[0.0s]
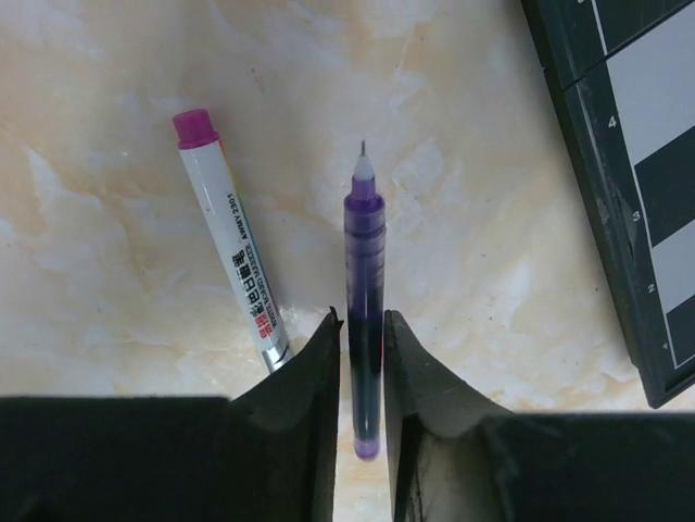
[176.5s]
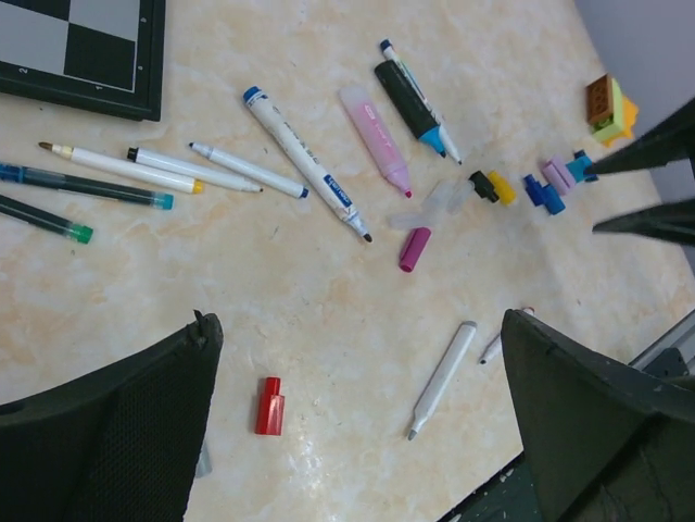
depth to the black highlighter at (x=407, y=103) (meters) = 0.412
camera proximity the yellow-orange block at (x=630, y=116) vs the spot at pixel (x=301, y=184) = spot at pixel (x=301, y=184)
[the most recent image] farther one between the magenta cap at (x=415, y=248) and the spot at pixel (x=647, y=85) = spot at pixel (x=647, y=85)
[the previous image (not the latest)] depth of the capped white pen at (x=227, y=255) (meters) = 0.132
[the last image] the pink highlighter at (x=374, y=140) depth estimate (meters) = 0.381
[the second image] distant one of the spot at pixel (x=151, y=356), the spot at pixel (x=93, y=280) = spot at pixel (x=93, y=280)
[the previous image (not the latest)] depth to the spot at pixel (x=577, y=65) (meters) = 0.122
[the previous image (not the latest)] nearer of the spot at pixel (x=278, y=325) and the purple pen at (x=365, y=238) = purple pen at (x=365, y=238)
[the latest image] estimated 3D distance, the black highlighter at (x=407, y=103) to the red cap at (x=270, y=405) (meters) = 0.279
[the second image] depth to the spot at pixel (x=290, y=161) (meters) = 0.348
